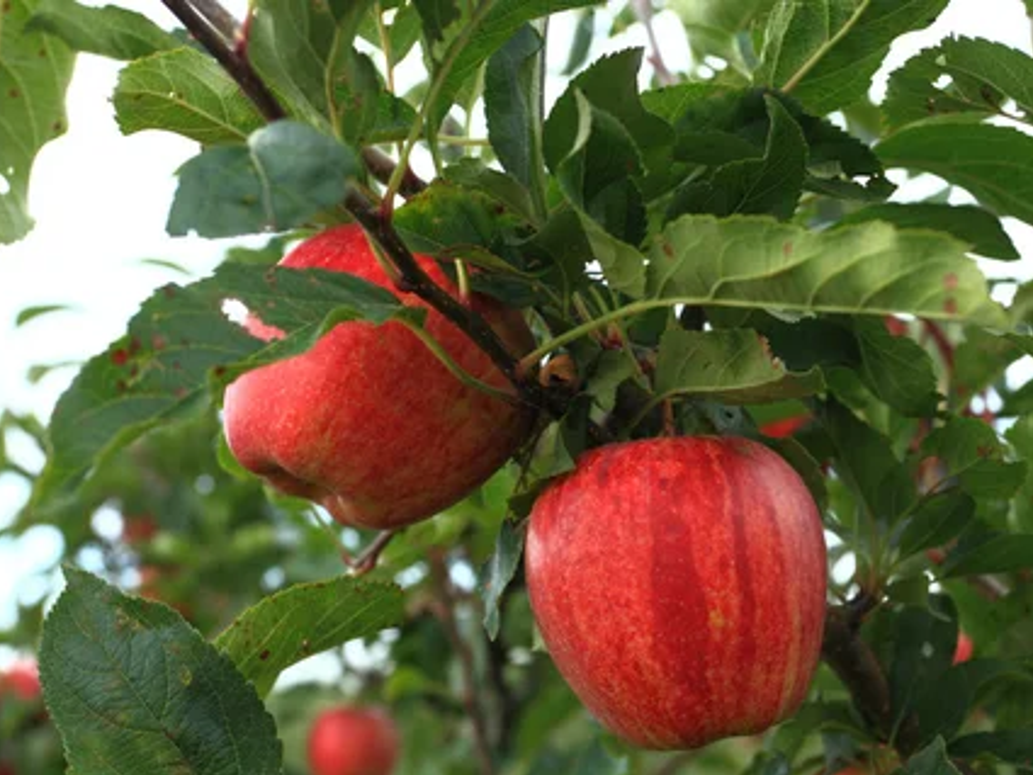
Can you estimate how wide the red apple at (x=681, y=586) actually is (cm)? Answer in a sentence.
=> To fit around the red apple at (x=681, y=586), the fingers should spread 7.5 centimetres.
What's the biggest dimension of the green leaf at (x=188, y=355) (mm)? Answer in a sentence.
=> Taking its longest dimension, the green leaf at (x=188, y=355) measures about 86 millimetres.
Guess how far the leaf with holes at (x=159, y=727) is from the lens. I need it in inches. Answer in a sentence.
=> Looking through the camera, the leaf with holes at (x=159, y=727) is about 21.6 inches away.
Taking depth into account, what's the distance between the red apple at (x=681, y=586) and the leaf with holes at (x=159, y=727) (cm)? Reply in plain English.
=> Straight-line distance, the red apple at (x=681, y=586) to the leaf with holes at (x=159, y=727): 13.4 centimetres.
